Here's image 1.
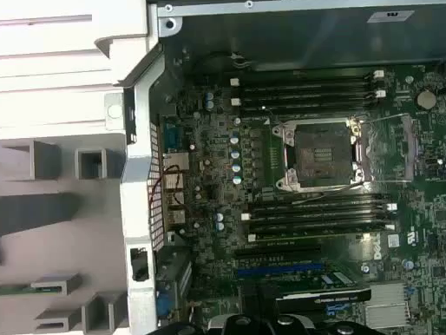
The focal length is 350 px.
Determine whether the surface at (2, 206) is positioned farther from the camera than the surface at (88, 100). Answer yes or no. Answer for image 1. No
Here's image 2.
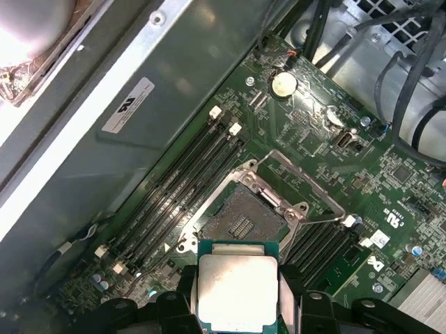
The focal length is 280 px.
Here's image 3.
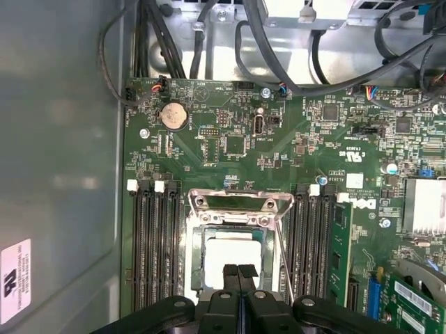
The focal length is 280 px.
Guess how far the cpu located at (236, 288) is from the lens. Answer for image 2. Maybe 14.9 cm.
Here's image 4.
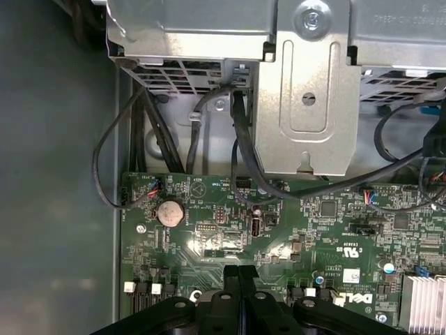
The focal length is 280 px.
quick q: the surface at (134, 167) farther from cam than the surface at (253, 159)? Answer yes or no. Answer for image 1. No
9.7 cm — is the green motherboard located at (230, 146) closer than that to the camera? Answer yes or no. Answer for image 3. No
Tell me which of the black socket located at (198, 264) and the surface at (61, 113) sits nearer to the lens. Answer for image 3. The surface at (61, 113) is nearer the lens.
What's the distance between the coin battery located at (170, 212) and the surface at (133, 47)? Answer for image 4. Estimated: 12.1 cm.
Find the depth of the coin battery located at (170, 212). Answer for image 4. Approximately 21.2 cm.
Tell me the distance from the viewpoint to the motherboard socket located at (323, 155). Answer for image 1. The camera is 35.4 cm from the motherboard socket located at (323, 155).
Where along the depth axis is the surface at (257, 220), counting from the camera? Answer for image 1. I'd say 35.2 cm.
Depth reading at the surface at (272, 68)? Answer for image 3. The depth is 17.0 cm.
